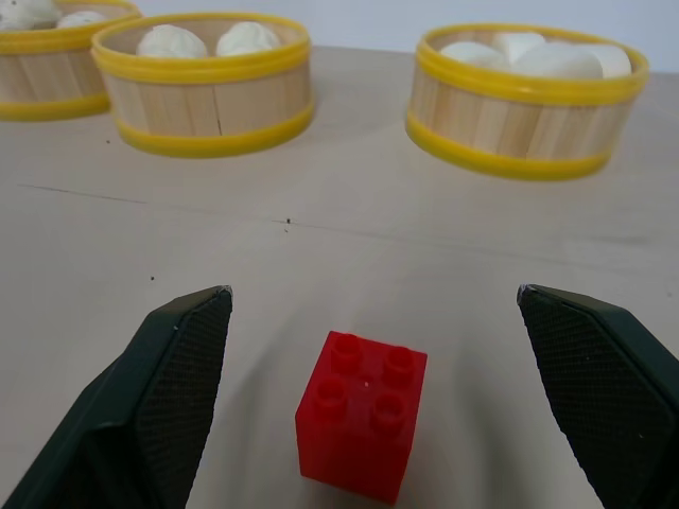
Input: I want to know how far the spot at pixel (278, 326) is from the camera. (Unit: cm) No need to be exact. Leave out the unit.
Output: 17
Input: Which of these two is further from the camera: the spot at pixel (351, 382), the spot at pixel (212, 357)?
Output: spot at pixel (351, 382)
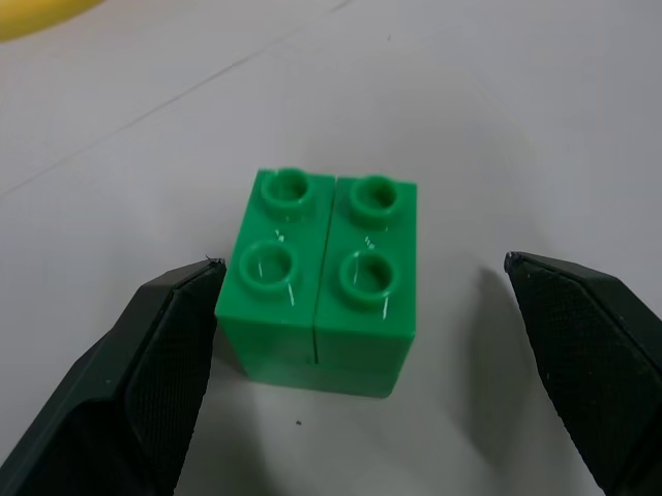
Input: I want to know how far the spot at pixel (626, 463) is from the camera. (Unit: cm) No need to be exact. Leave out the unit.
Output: 6
